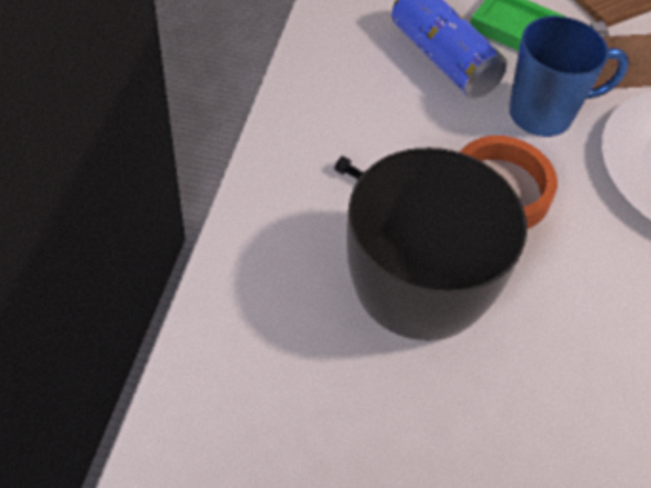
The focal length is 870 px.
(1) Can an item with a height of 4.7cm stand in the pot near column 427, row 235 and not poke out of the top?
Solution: yes
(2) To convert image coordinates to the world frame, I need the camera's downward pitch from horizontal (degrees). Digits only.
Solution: 55
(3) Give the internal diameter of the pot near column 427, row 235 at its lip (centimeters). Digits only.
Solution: 13.5
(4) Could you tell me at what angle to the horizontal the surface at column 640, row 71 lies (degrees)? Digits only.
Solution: 78
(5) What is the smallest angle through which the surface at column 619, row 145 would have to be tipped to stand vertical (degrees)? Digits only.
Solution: 77
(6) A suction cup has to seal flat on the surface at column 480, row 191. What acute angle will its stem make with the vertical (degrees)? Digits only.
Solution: 87
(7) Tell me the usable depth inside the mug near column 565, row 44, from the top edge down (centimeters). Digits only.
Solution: 8.9
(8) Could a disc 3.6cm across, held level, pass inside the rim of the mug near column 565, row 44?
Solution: yes
